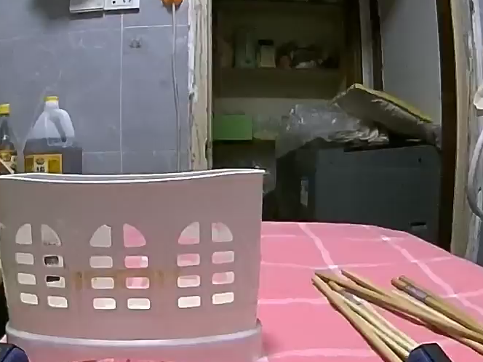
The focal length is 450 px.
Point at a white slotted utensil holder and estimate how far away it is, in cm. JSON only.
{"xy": [131, 272], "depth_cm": 26.8}
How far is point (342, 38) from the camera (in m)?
2.154
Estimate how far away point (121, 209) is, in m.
0.259
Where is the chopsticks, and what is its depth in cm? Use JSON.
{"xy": [429, 323], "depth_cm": 33.4}
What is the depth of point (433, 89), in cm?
147.2
